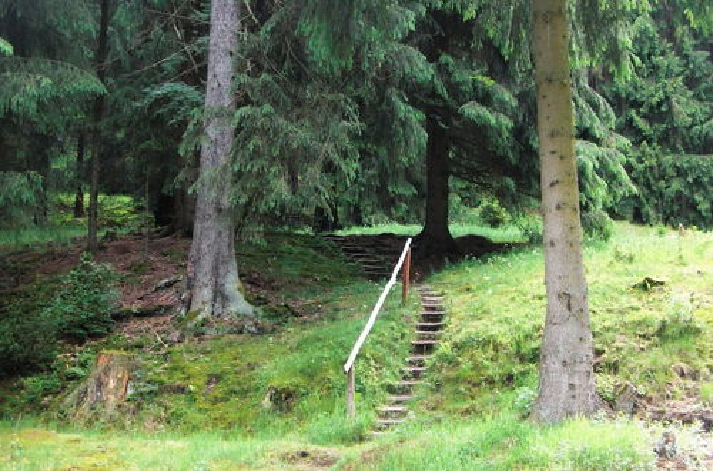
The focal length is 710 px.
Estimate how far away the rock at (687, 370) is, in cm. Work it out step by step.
Edges: (672, 365), (698, 378)
True size ~ 33.8 cm
Size in pixels = sqrt((698 - 672)**2 + (378 - 365)**2) = 29 px
Distance = focal length * true size / size in pixels = 710 * 33.8 / 29 = 827.5 cm
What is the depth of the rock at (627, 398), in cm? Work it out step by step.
Edges: (627, 382), (627, 414)
True size ~ 34.6 cm
Size in pixels = 414 - 382 = 32 px
Distance = focal length * true size / size in pixels = 710 * 34.6 / 32 = 767.7 cm
